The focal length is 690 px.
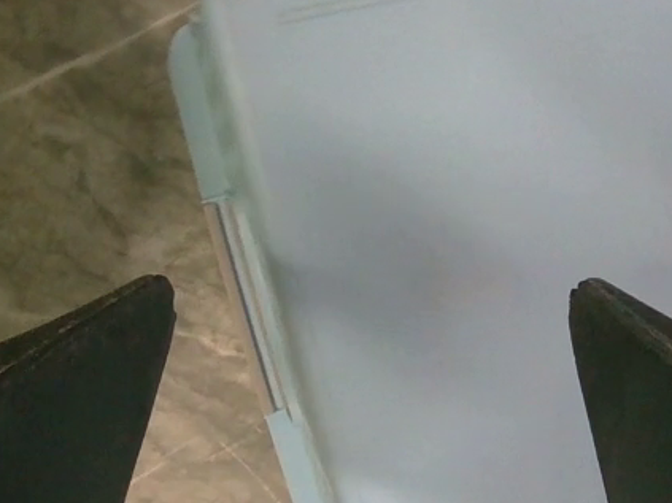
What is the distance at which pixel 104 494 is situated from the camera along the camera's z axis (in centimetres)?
12.3

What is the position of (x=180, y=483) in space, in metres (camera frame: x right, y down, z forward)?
(-0.057, 0.086, 0.267)

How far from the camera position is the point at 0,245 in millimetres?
248

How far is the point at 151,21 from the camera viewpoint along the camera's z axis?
248 mm

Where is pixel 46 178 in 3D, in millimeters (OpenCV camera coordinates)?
(-100, -26, 248)

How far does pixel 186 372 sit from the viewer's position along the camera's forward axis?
26.3cm

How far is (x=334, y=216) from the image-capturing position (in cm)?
18.1

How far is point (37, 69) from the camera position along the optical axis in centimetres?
24.4

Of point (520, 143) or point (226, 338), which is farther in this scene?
point (226, 338)

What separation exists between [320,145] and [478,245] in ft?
0.17

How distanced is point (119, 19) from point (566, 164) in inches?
6.41

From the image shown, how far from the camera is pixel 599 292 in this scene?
129 millimetres

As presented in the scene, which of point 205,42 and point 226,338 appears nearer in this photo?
point 205,42

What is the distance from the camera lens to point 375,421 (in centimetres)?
18.8

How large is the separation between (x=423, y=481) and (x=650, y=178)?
0.11 metres

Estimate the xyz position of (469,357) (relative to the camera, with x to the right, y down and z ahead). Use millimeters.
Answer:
(37, 29, 190)

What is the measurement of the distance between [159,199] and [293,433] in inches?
3.99

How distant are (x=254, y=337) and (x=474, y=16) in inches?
5.69

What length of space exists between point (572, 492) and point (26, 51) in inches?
8.97

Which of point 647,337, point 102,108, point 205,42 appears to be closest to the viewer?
point 647,337

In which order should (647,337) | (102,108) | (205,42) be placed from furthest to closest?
(102,108) > (205,42) > (647,337)

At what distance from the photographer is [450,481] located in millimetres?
192

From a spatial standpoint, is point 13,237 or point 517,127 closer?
point 517,127
